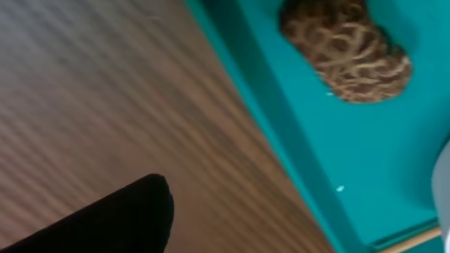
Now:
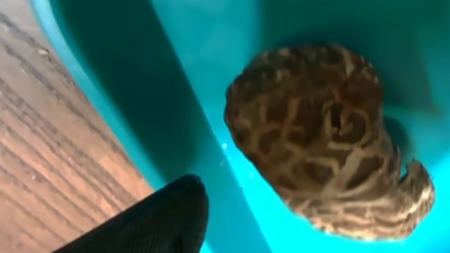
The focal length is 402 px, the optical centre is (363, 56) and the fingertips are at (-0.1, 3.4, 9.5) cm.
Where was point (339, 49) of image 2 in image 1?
out of view
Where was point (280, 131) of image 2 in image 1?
[314, 22]
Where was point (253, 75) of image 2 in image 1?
out of view
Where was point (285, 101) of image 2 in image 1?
[314, 4]
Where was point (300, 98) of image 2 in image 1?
[321, 1]
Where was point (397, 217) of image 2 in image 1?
[391, 74]
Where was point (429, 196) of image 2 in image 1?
[408, 63]
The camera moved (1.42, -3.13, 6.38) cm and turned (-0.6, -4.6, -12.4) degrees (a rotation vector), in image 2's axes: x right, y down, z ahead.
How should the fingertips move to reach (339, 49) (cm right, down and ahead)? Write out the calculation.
Same point in image 1: out of view, so can't triangulate
Depth by eye ≈ 9.1 cm
Right of the camera = (x - centre x) * depth / focal length = (339 - 363) * 9.1 / 402 = -0.5 cm
Down from the camera = (y - centre y) * depth / focal length = (49 - 56) * 9.1 / 402 = -0.2 cm
Offset = (right, down, depth) - fingertips = (-0.5, -0.2, 9.1) - (-0.1, 3.4, 9.5) = (-0.4, -3.6, -0.4) cm
Would closing now pinch that exact spot? no
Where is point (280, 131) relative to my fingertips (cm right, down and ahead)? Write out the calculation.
Same point in image 1: (314, 22)
Lens distortion: small
Without the rotation = (314, 22) rotated by (0.6, 4.6, 12.4) degrees = (355, 12)
Disparity in y = 12 - 131 = -119 px
Pixels from centre = 12 - 56 = -44 px
Depth = (focal length * move down - pixels from centre * move ahead) / disparity = (402 * (-3.13) - (-44) * 6.38) / (-119) = (-1258.26 - (-280.72)) / (-119) = -977.54 / (-119) = 8.2 cm
Right of the camera = (x - centre x) * depth / focal length = (280 - 363) * 8.2 / 402 = -1.7 cm
Down from the camera = (y - centre y) * depth / focal length = (131 - 56) * 8.2 / 402 = 1.5 cm
Offset = (right, down, depth) - fingertips = (-1.7, 1.5, 8.2) - (-0.1, 3.4, 9.5) = (-1.6, -1.9, -1.3) cm
Would closing now pinch that exact spot? no
